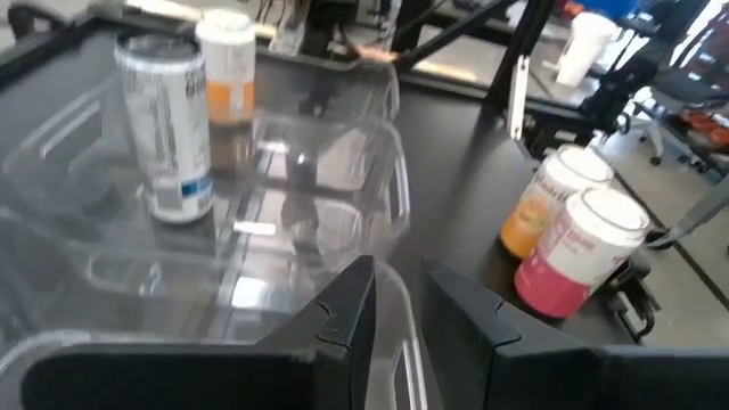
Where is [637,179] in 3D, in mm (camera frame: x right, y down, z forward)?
(2017, -225, 2733)

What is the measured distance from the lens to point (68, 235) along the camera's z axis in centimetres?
29.1

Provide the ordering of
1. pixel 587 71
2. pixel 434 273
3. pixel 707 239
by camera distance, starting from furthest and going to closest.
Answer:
pixel 587 71
pixel 707 239
pixel 434 273

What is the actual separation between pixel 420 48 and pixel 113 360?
721mm

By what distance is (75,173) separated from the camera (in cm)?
28.0

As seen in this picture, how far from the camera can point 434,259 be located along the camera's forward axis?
372 mm

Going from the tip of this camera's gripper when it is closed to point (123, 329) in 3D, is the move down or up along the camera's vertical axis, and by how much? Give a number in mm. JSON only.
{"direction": "down", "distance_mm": 63}

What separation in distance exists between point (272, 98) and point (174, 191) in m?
0.268

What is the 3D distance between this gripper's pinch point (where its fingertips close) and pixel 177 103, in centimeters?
22.8

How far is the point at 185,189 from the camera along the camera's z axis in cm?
30.7

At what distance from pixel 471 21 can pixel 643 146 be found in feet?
11.258

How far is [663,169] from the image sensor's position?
2.970 meters

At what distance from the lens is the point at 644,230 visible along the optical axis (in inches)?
11.30

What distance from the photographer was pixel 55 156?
251 mm

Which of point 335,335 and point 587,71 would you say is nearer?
point 335,335

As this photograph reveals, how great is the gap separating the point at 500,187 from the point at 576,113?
1.421 feet

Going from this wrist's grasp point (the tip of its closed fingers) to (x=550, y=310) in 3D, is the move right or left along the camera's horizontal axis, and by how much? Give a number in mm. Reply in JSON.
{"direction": "right", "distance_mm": 162}

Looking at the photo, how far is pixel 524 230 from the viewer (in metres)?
0.387

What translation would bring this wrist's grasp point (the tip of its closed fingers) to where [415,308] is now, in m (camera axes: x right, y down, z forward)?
(0.031, 0.067, 0.212)

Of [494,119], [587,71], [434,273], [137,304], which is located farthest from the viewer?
[587,71]

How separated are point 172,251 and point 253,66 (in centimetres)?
25.4

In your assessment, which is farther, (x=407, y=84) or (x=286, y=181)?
(x=407, y=84)

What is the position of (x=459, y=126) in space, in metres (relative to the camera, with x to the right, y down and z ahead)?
(0.153, -0.137, 0.613)

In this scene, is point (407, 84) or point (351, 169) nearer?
point (351, 169)

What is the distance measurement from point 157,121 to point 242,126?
20.1cm

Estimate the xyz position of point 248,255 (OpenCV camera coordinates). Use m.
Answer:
(-0.103, 0.040, 0.321)

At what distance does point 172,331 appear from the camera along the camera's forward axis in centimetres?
25.6
